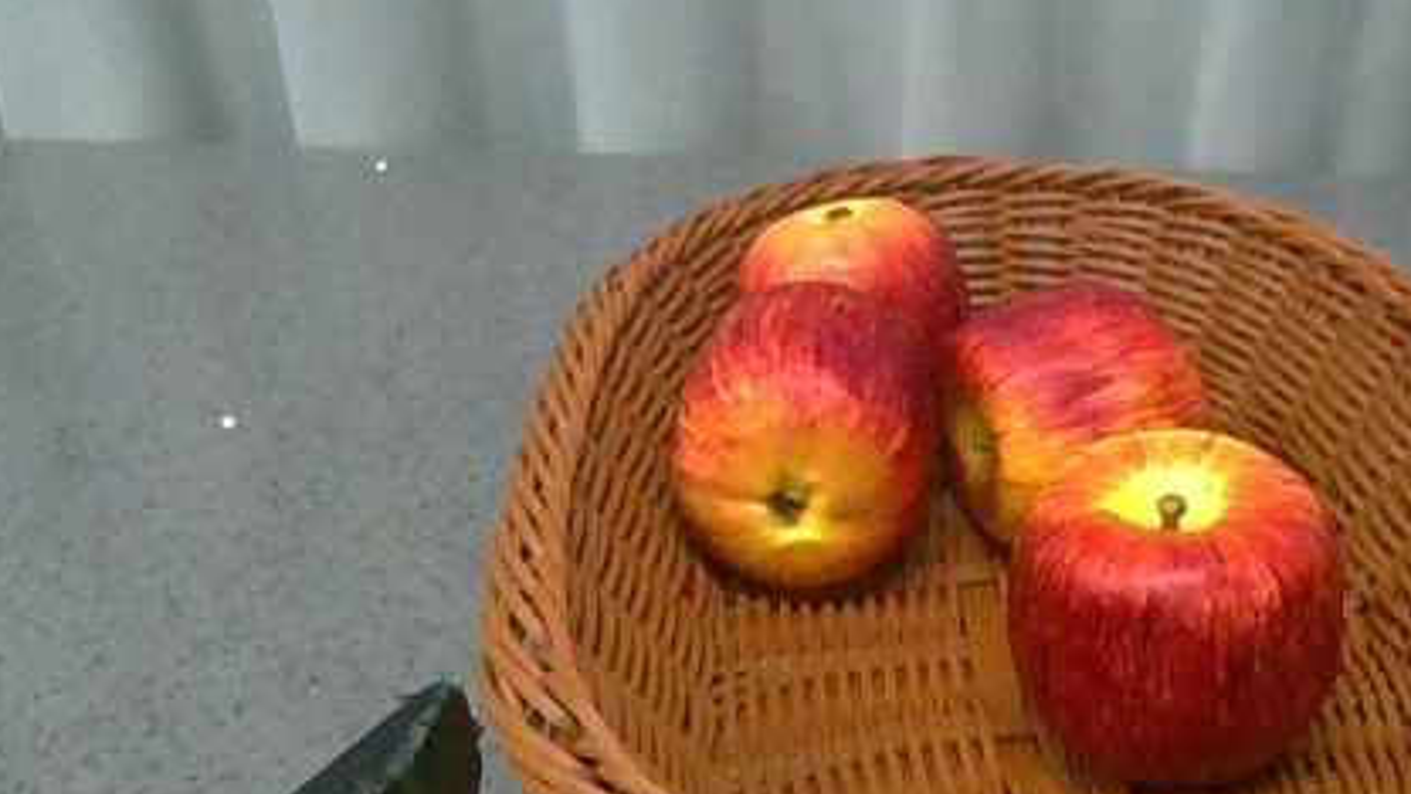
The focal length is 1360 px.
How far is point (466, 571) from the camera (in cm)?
36.5
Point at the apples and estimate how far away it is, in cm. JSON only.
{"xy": [1178, 605], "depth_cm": 24.4}
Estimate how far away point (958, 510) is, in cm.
37.1
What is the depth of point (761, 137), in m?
0.698
